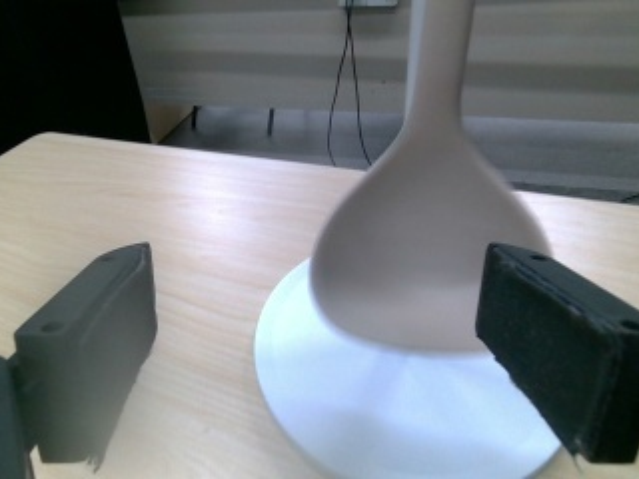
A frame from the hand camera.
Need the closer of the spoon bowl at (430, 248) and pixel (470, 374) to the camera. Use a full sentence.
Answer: Of the spoon bowl at (430, 248) and pixel (470, 374), nearest the camera position is the spoon bowl at (430, 248).
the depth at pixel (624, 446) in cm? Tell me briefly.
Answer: Pixel (624, 446) is at a depth of 7.3 centimetres.
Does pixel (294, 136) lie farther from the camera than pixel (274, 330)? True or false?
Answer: True
